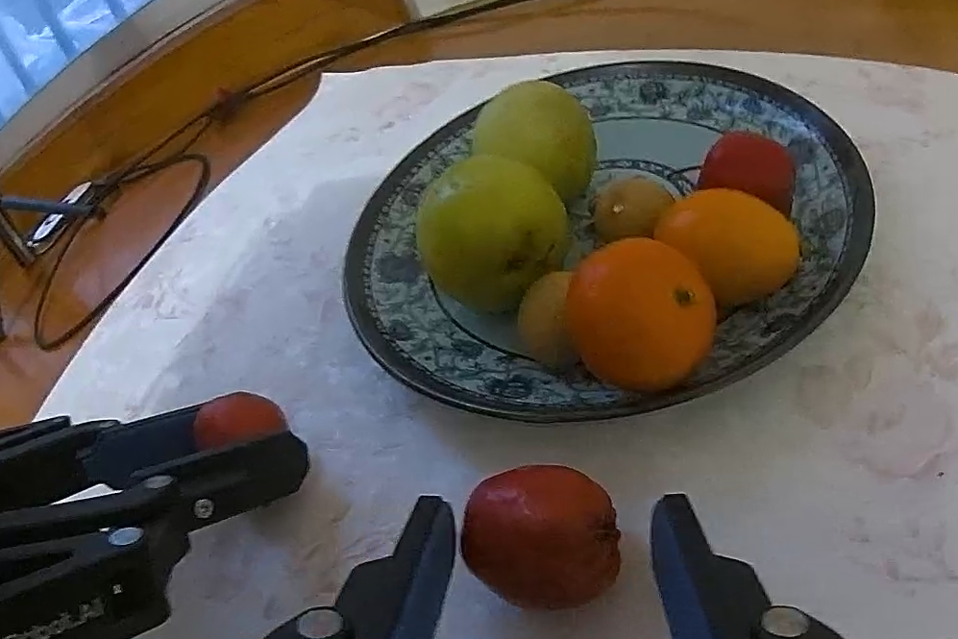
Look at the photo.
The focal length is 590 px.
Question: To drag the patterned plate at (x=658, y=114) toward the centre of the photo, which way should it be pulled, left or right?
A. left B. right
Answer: A.

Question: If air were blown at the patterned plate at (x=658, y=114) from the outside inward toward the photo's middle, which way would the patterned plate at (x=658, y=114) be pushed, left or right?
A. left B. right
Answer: A.

